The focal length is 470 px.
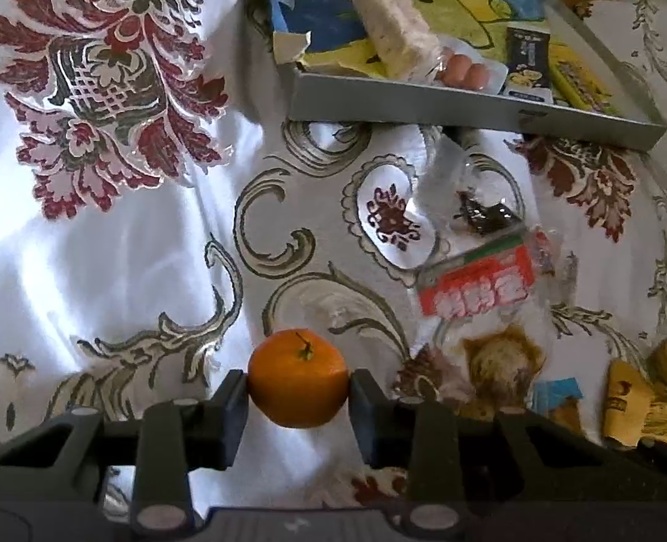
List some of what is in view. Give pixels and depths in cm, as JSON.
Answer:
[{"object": "black sachet", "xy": [532, 63], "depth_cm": 35.2}, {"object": "floral cloth", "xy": [1, 248], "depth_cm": 14.3}, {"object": "gray tray", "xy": [457, 107], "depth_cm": 27.9}, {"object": "yellow packet", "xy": [630, 402], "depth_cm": 23.0}, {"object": "pale wrapped bar", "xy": [394, 22], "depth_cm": 26.8}, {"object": "tangerine", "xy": [298, 377], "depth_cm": 14.1}]

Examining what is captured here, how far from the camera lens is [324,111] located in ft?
0.874

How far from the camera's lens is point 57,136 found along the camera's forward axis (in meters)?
0.182

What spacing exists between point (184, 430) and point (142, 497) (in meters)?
0.033

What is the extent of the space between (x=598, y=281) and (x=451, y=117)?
0.513ft

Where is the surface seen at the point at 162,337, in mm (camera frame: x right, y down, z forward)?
(-71, 28, 184)

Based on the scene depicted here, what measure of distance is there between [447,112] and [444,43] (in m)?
0.083

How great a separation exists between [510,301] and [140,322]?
204mm

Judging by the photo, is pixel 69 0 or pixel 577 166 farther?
pixel 577 166

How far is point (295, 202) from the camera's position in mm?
264

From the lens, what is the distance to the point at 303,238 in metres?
0.248

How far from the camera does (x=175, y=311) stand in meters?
0.193

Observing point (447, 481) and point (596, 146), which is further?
point (596, 146)

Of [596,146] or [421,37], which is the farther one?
[596,146]

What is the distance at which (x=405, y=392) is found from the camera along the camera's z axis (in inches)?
8.60

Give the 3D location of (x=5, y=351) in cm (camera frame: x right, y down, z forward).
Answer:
(-10.9, 2.7, 12.5)

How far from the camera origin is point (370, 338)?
0.722 ft

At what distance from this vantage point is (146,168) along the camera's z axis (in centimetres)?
20.8
